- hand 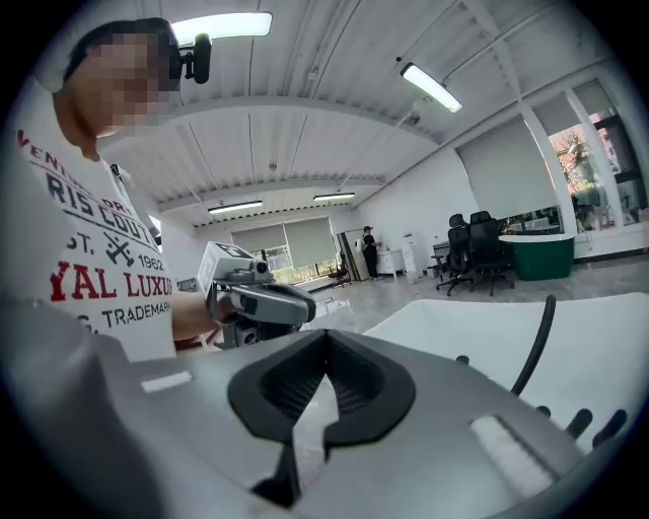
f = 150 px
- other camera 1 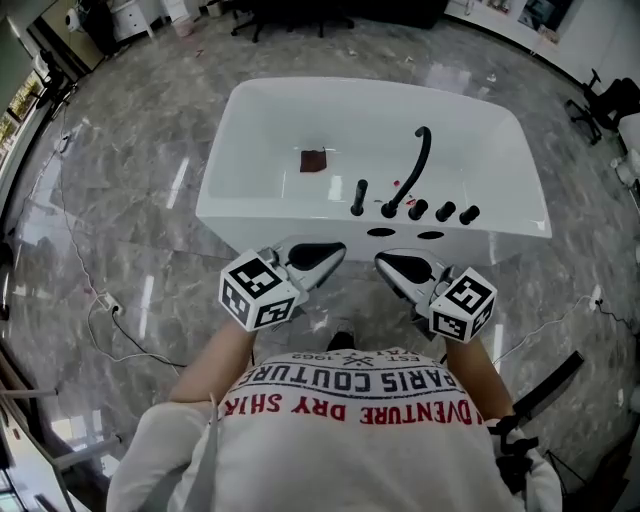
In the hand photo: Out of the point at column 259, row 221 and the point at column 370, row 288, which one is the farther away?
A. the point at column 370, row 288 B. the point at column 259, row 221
B
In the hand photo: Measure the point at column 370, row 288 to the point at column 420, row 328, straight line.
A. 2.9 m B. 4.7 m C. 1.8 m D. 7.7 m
A
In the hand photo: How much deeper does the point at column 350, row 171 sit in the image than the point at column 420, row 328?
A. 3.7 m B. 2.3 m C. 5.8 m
B
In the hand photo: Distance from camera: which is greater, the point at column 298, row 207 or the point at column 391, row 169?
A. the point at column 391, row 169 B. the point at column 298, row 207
B
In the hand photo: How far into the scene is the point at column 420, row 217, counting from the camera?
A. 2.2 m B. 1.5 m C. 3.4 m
C
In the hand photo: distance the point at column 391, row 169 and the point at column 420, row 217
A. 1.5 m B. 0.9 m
A
